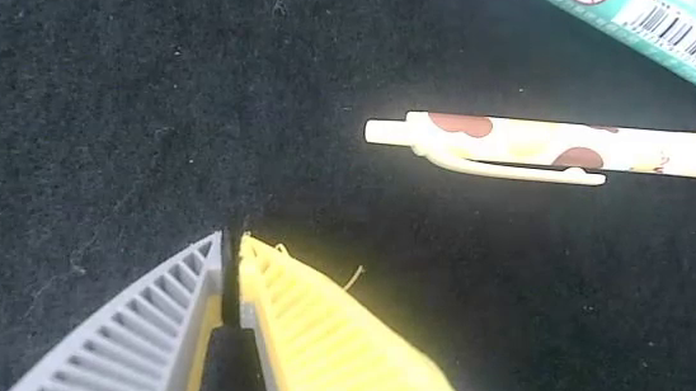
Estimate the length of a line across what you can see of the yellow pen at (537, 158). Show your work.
Physical size ≈ 1.5 cm
Endpoints: (536, 180), (540, 121)
Size in pixels = √((540 − 536)² + (180 − 121)²) = 59 px
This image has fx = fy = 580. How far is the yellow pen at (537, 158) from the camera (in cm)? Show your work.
Depth = focal length × physical size ÷ size in pixels = 580 × 1.5 ÷ 59 = 14.7 cm
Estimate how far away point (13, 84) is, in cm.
14.6
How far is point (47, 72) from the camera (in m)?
0.15
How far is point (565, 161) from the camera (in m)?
0.14
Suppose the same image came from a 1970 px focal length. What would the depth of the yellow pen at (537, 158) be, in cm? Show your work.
Depth = focal length × physical size ÷ size in pixels = 1970 × 1.5 ÷ 59 = 50.1 cm
